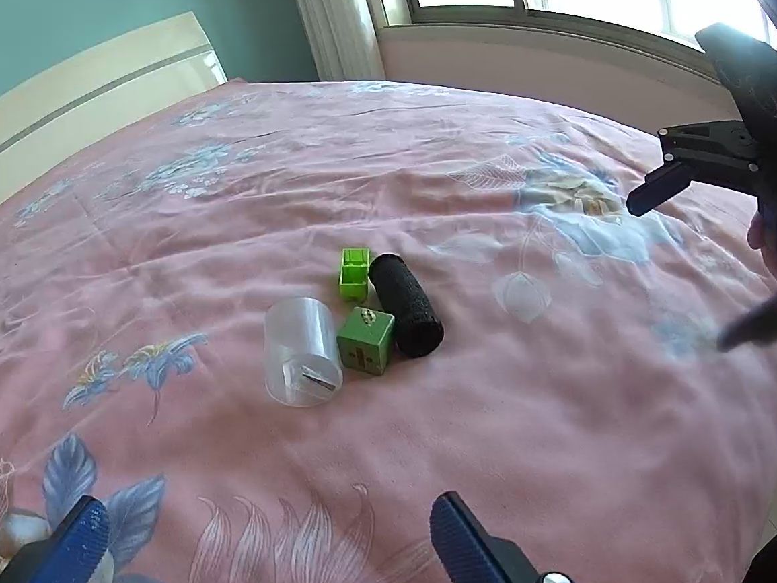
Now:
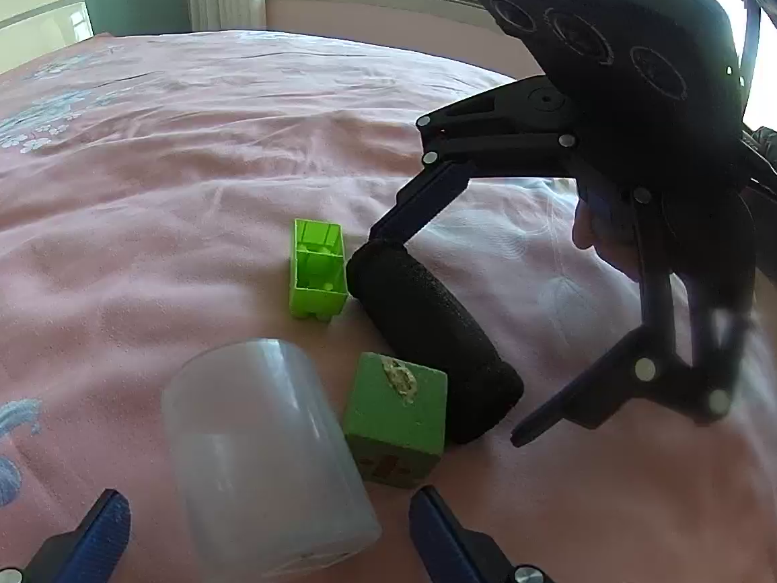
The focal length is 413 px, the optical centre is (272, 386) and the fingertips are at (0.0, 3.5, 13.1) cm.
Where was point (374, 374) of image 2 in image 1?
[356, 315]
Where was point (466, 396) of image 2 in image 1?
[401, 325]
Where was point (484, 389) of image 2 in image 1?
[411, 322]
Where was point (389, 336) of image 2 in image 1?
[383, 304]
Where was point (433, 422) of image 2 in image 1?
[379, 333]
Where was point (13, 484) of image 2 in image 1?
[191, 364]
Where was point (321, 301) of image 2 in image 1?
[356, 290]
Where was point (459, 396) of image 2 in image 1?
[398, 326]
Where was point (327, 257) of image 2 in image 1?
[358, 267]
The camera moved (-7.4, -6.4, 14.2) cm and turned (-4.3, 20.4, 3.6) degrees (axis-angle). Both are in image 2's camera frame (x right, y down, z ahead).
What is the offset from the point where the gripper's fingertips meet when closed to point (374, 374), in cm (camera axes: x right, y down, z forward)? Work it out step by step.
Match in image 1: (356, 315)
Lens distortion: small
Without the rotation = (356, 315) rotated by (4.3, -20.4, -3.6) degrees = (202, 282)
Shift in x = 202 - 374 = -172 px
Pixels from centre = 202 - 272 = -70 px
Depth = (focal length * move right - pixels from centre * move ahead) / shift = (413 * (-7.4) - (-70) * 14.2) / (-172) = (-3056.2 - (-994)) / (-172) = -2062.2 / (-172) = 12.0 cm
Right of the camera = (x - centre x) * depth / focal length = (374 - 272) * 12.0 / 413 = 3.0 cm
Down from the camera = (y - centre y) * depth / focal length = (374 - 386) * 12.0 / 413 = -0.3 cm
Offset = (right, down, depth) - fingertips = (3.0, -0.3, 12.0) - (0.0, 3.5, 13.1) = (3.0, -3.8, -1.1) cm
Between the fingers? no
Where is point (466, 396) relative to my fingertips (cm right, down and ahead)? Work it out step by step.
Match in image 1: (401, 325)
Lens distortion: large, but it has little effect on this depth
Without the rotation = (401, 325) rotated by (4.3, -20.4, -3.6) degrees = (246, 293)
Shift in x = 246 - 466 = -220 px
Pixels from centre = 246 - 272 = -26 px
Depth = (focal length * move right - pixels from centre * move ahead) / shift = (413 * (-7.4) - (-26) * 14.2) / (-220) = (-3056.2 - (-369.2)) / (-220) = -2687 / (-220) = 12.2 cm
Right of the camera ~ 6.2 cm
Down from the camera ~ 0.3 cm
Offset = (right, down, depth) - fingertips = (6.2, 0.3, 12.2) - (0.0, 3.5, 13.1) = (6.2, -3.2, -0.9) cm
Between the fingers? no
